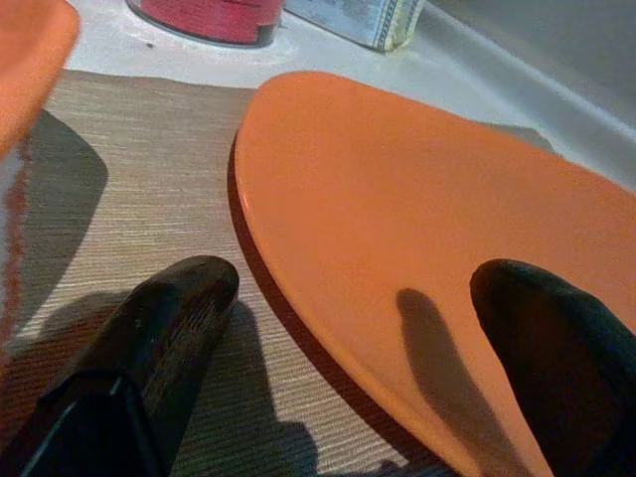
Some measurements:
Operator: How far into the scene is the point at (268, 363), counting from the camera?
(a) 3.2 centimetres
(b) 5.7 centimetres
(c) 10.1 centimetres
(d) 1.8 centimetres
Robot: c
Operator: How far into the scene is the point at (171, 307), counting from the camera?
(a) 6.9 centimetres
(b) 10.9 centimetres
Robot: a
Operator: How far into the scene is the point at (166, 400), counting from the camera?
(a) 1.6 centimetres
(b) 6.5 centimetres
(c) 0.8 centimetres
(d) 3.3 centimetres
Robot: b
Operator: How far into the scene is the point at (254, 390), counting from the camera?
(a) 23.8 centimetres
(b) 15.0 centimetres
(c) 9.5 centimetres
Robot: c
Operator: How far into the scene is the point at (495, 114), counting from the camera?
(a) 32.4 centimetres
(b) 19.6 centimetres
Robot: a
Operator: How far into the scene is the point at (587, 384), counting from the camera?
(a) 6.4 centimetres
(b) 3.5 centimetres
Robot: a
